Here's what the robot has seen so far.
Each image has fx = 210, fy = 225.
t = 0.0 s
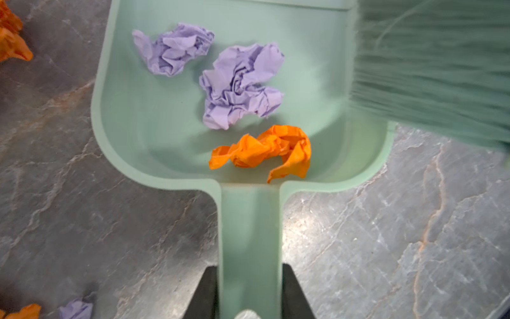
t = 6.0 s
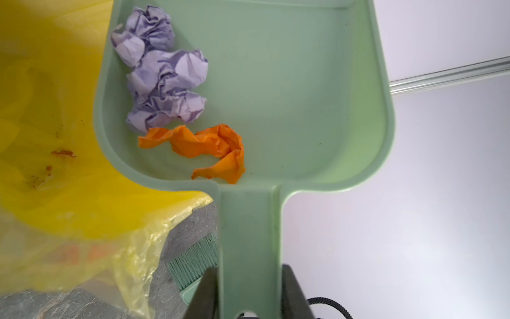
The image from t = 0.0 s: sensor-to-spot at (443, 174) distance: 7.5 in.
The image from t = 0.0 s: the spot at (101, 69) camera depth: 3.7 in.
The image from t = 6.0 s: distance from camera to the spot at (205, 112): 5.0 in.
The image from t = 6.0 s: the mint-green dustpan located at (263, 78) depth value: 5.3 in.
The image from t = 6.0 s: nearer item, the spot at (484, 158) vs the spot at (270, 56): The spot at (270, 56).
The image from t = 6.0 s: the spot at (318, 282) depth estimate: 30.9 in.
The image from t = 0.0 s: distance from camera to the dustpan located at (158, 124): 4.6 in.
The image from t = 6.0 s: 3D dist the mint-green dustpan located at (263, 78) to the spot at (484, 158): 34.7 in.
